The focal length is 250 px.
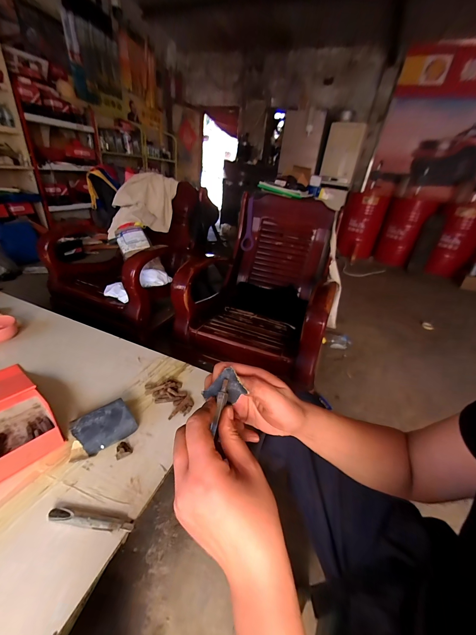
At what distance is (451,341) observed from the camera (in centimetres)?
186.9

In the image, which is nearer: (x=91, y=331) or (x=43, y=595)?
(x=43, y=595)

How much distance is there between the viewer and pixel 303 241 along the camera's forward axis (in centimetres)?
141.6

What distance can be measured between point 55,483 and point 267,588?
0.470 metres

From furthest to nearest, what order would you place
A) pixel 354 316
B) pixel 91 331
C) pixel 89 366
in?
pixel 354 316 > pixel 91 331 > pixel 89 366

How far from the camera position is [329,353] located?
161.4cm

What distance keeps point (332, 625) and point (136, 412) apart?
0.530 meters

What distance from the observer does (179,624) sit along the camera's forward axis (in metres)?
0.613

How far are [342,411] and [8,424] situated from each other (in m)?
1.249

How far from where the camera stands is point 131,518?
0.435 meters

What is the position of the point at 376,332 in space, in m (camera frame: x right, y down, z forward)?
(1.011, 0.110, 1.849)

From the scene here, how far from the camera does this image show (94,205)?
2.015 meters

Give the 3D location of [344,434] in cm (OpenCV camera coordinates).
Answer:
(13.5, 14.8, 32.2)

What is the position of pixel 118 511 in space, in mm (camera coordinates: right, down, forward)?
(-206, 336, 439)

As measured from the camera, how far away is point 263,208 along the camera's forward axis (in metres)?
1.443

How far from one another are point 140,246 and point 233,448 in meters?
1.475

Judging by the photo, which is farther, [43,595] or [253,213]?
[253,213]

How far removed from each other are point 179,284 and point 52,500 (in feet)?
2.758

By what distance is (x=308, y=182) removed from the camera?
5.174 ft

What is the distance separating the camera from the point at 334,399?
4.226 ft

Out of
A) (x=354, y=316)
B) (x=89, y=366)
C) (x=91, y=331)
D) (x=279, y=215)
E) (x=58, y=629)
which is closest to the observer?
(x=58, y=629)

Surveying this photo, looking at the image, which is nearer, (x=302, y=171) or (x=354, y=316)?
(x=302, y=171)

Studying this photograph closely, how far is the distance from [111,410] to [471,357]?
2154 mm
